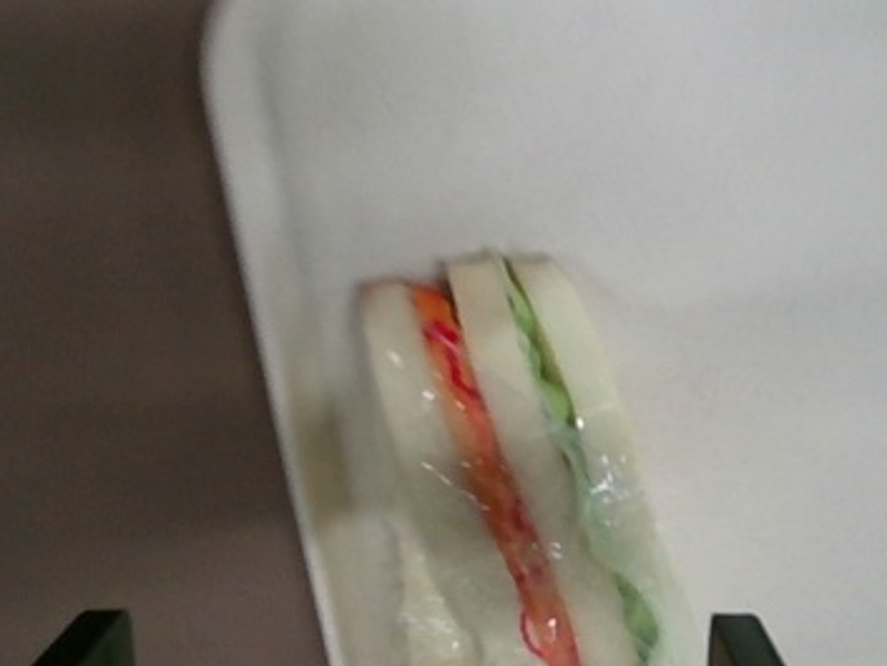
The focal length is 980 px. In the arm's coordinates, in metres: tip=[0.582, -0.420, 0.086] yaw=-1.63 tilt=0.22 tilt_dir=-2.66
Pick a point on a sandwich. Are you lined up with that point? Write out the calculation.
Sandwich: pixel (533, 581)
Going straight down, the gripper lands at: (418, 493)
Error right in the image ≈ 0.023 m
Error up in the image ≈ -0.016 m
Image right, in the arm's axes = (cos(yaw), sin(yaw)) = (cos(-1.63), sin(-1.63)) = (-0.059, -0.998)
Image up, in the arm's axes = (-sin(yaw), cos(yaw)) = (0.998, -0.059)
Move = error right × image right + error up × image up = 0.023 × (-0.059, -0.998) + (-0.016) × (0.998, -0.059) = (-0.017, -0.022) m
New position = tip + move = (0.582, -0.420) + (-0.017, -0.022) = (0.565, -0.442) m
Length of the move = √((-0.017)² + (-0.022)²) = 0.028 m
Lined up (within 0.02 m)? 0.028 ≥ 0.02, so no
